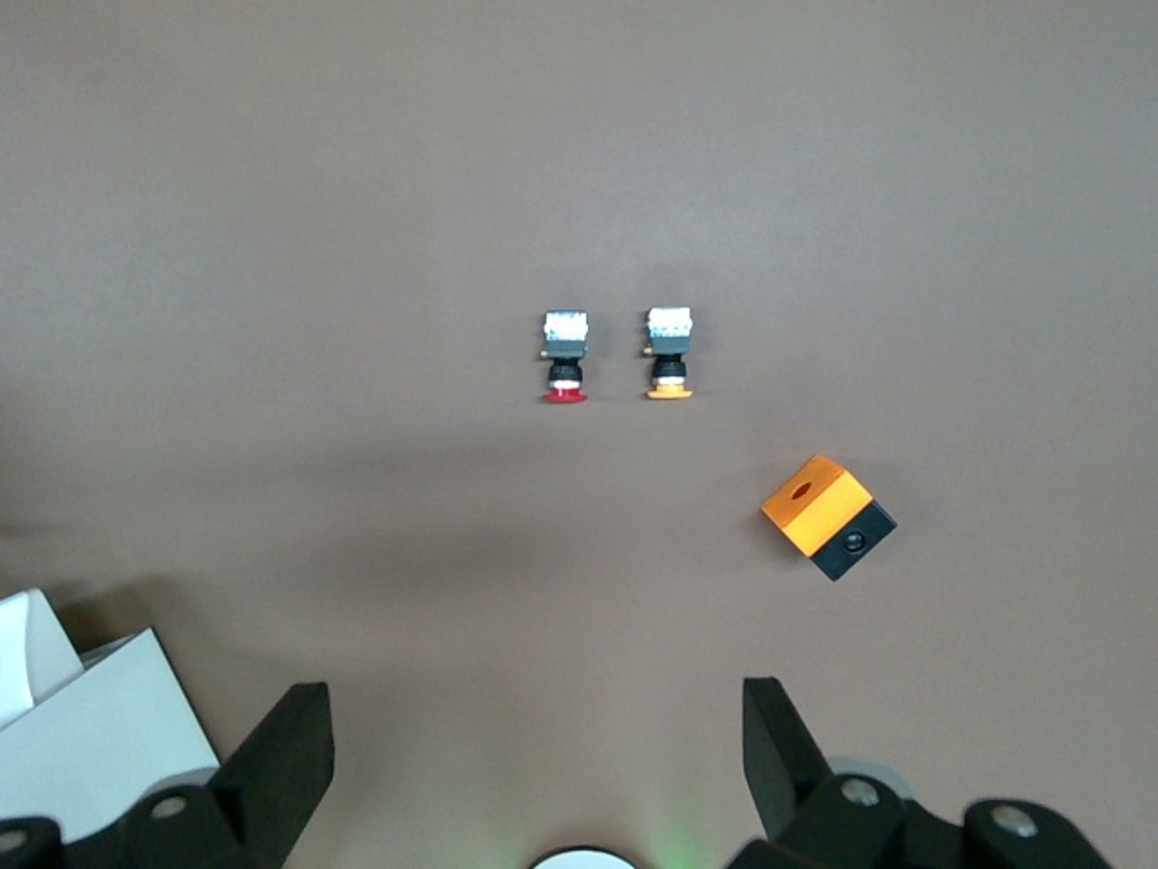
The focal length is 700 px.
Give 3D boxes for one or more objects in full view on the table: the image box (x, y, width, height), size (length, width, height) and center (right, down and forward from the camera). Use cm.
- orange and black box: [762, 454, 134, 125]; [7.3, 7.1, 7.7]; [21.0, 6.7, 60.5] cm
- yellow push button switch: [762, 454, 110, 104]; [7.2, 4.2, 7.7]; [19.9, 5.5, 60.3] cm

